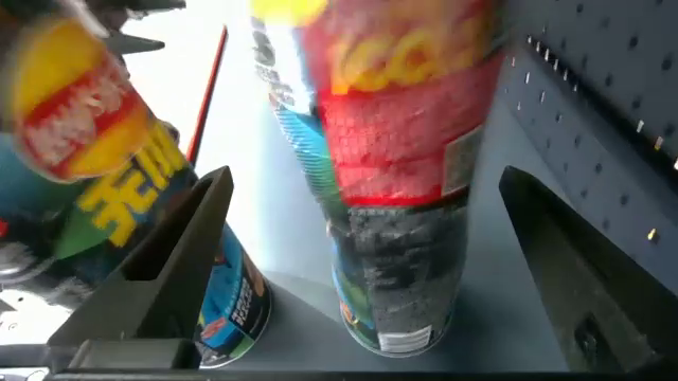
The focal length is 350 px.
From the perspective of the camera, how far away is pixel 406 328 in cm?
14.9

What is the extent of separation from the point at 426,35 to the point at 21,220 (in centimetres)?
10.5

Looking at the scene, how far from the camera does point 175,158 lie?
0.136m

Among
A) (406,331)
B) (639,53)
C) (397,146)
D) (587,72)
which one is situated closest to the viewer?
(397,146)

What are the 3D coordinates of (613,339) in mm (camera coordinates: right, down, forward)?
(57, 31, 70)

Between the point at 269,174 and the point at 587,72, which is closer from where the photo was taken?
the point at 587,72

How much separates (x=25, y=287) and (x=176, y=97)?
34.7cm

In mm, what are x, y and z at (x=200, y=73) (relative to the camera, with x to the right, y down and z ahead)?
(-169, -144, 427)

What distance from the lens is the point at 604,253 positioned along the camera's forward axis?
81mm

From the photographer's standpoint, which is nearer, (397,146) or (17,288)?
(397,146)

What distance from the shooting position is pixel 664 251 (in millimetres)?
174

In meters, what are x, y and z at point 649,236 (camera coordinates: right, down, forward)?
(0.166, 0.025, 0.181)

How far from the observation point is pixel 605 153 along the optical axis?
204mm

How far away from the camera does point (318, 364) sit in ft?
0.640

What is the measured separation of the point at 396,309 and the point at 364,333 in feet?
0.171

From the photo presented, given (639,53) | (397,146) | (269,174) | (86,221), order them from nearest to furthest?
(397,146)
(86,221)
(639,53)
(269,174)

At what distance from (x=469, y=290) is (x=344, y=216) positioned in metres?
0.161

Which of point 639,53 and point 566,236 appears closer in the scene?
point 566,236

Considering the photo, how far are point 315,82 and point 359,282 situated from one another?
2.96 inches

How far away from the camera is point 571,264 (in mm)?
83

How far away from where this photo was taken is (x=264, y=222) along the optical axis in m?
0.267

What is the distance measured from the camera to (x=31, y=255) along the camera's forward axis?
3.64 inches
